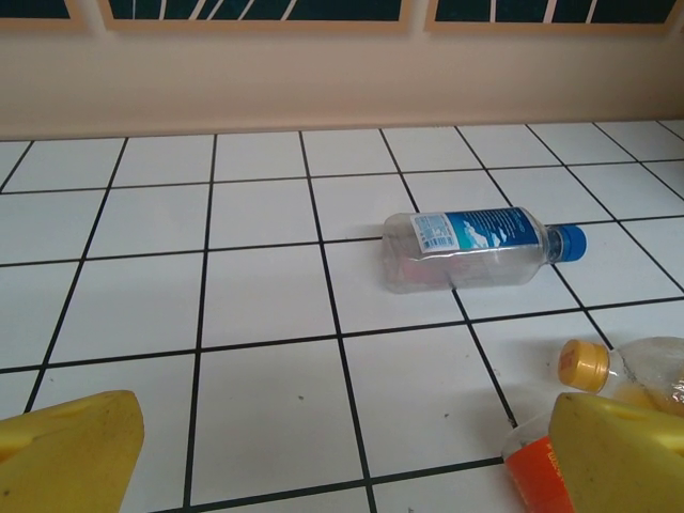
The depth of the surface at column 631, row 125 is 571 mm.
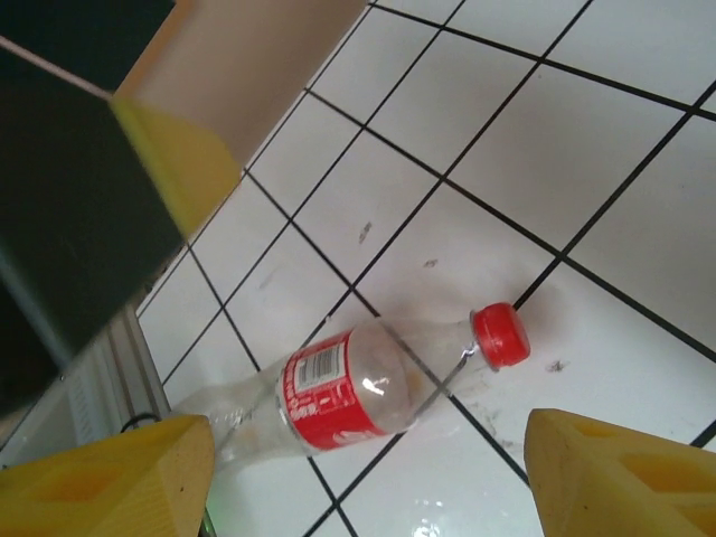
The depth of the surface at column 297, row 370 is 244 mm.
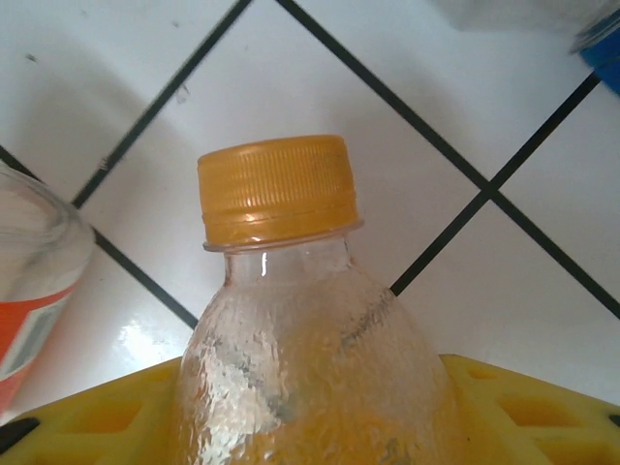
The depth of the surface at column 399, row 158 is 125 mm.
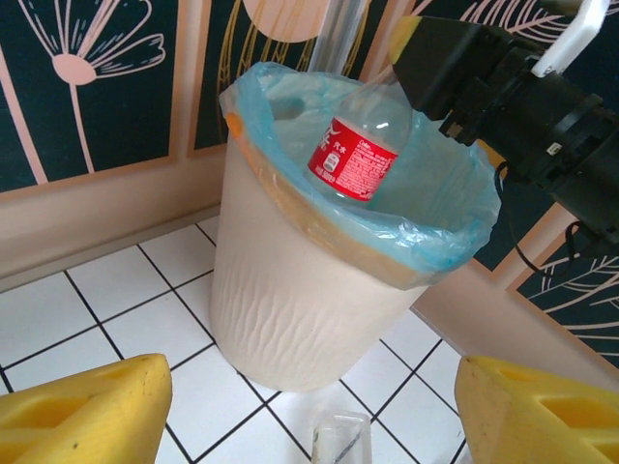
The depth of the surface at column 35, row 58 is 364 mm.
